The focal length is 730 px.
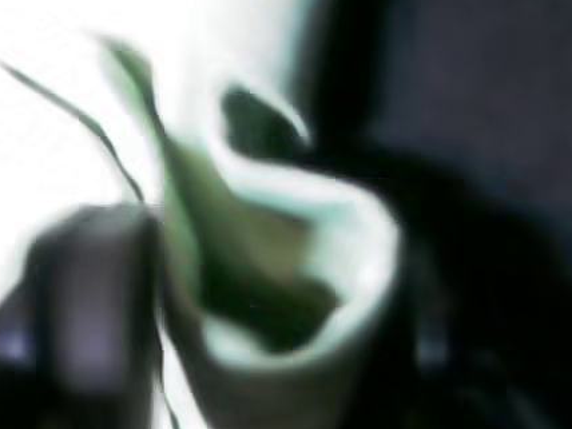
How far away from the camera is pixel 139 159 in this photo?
132 mm

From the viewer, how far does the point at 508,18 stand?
92 mm

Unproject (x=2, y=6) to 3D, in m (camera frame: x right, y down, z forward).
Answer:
(-0.060, -0.043, 0.158)

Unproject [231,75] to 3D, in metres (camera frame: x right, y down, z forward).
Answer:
(-0.008, -0.020, 0.113)

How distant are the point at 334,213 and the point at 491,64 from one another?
2.7 cm

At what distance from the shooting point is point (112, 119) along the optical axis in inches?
5.38

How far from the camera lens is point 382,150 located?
0.326ft

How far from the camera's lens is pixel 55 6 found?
0.467 feet

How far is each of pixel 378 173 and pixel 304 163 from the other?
0.041 ft

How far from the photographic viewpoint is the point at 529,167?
0.308 feet

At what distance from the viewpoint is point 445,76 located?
0.326ft

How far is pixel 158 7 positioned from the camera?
12.1cm

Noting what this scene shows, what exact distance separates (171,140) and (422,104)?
0.042m

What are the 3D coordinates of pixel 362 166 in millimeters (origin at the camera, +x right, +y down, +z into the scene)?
(10, -6, 101)

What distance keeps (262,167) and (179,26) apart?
0.028 m

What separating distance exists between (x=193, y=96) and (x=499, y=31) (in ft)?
0.158

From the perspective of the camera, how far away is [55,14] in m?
0.143
